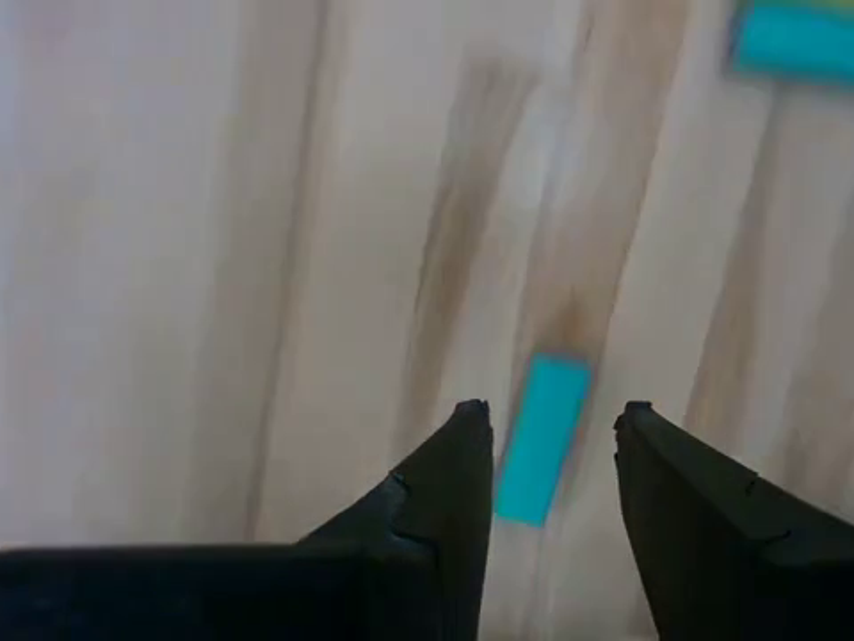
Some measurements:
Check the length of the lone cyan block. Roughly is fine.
8 cm
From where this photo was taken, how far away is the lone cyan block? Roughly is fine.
25 cm
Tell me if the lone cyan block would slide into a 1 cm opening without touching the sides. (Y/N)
N
